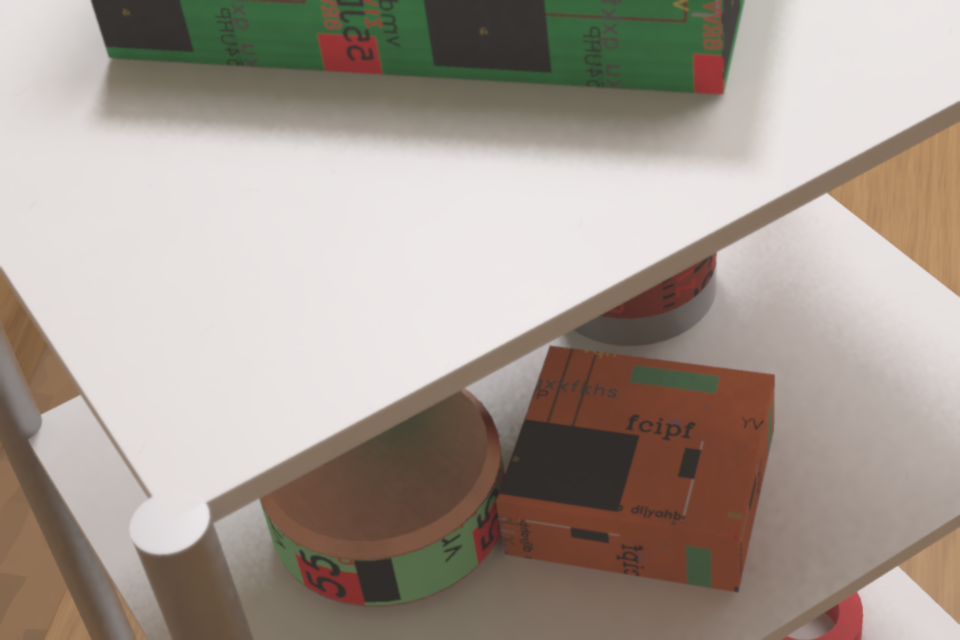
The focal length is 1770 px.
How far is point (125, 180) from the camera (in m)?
0.477
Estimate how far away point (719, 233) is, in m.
0.439
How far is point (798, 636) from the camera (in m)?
0.799
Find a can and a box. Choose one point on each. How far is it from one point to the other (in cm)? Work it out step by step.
Can: at (395, 509), depth: about 58.6 cm
Box: at (639, 467), depth: about 59.2 cm
Difference in the image plane: about 8.3 cm
Depth difference = 59.2 - 58.6 = 0.6 cm
Total distance = sqrt(difference in the image plane^2 + depth difference^2) = sqrt(8.3^2 + 0.6^2) = 8.3 cm
